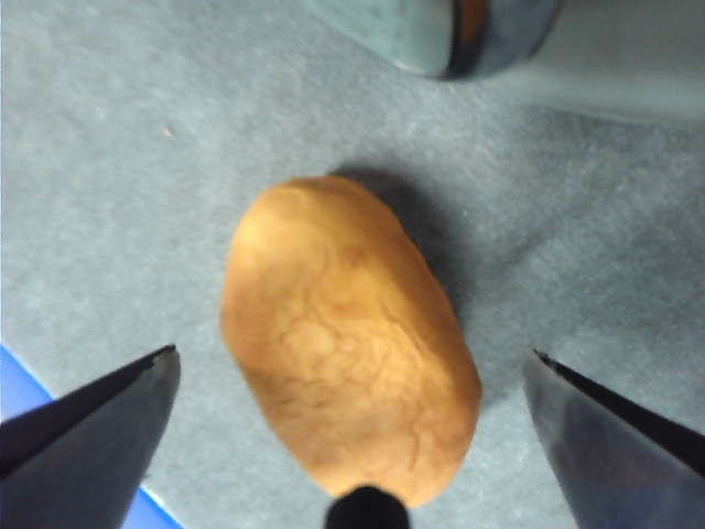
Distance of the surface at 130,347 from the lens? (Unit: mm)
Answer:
181 mm.
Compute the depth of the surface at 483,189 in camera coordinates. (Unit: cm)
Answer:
15.4 cm.
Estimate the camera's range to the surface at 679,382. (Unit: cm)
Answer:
16.1 cm.
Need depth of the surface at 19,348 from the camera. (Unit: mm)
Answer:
187 mm.
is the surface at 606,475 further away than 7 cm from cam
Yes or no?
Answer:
Yes.
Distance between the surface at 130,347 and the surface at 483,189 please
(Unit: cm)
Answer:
13.6 cm.
